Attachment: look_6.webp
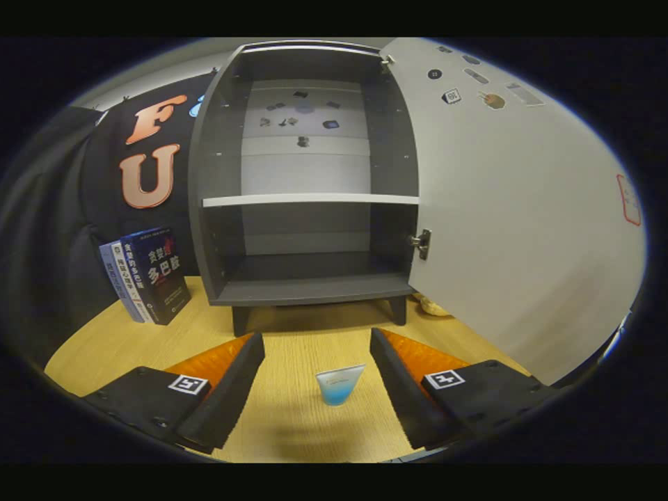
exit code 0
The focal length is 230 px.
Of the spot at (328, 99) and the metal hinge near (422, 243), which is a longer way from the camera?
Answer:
The spot at (328, 99).
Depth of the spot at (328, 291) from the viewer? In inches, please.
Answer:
Around 16.8 inches.
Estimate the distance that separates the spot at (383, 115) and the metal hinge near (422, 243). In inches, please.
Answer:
Around 15.8 inches.
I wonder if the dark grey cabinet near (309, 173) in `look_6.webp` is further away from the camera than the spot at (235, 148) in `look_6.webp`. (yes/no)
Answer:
Yes.
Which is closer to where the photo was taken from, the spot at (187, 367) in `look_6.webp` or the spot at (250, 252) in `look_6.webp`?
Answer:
The spot at (187, 367) in `look_6.webp`.
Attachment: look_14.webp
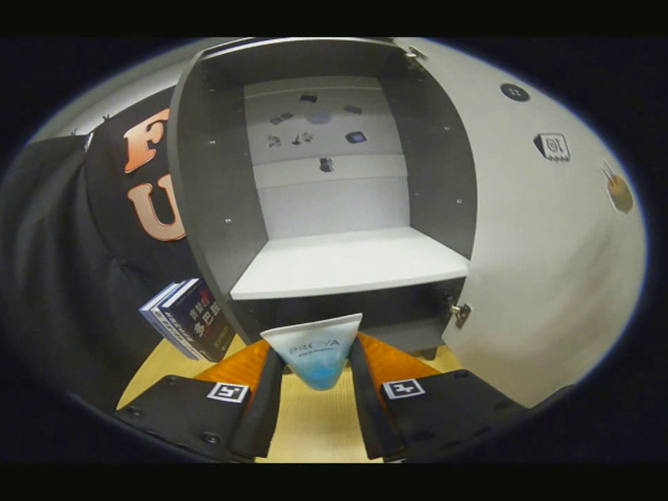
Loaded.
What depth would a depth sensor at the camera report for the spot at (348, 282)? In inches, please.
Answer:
Around 12.3 inches.
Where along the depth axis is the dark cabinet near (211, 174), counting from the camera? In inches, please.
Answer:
Around 11.5 inches.
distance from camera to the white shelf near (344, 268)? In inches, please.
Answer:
Around 14.2 inches.
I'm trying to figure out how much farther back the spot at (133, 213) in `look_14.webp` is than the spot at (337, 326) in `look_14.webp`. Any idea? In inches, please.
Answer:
Around 14.0 inches.
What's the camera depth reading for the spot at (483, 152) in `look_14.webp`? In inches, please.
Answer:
Around 8.4 inches.
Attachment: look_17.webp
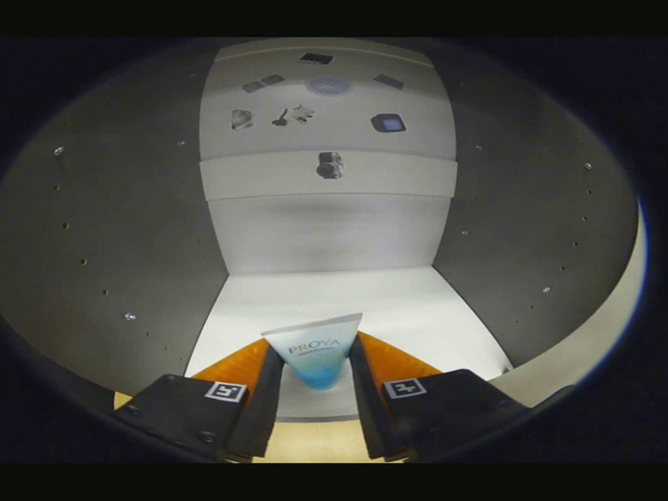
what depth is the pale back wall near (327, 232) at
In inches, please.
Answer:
Around 13.4 inches.
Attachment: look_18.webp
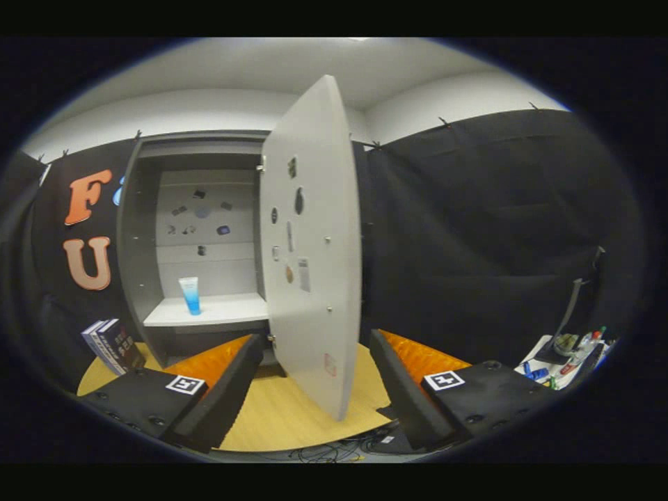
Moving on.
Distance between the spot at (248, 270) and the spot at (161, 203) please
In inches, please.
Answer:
Around 17.8 inches.
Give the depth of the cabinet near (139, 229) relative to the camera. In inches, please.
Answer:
Around 18.5 inches.
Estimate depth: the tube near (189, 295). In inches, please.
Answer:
Around 20.1 inches.
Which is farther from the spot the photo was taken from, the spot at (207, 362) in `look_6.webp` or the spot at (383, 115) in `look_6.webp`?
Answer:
The spot at (383, 115) in `look_6.webp`.
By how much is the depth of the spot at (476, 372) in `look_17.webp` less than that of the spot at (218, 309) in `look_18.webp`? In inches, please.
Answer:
15.6 inches.
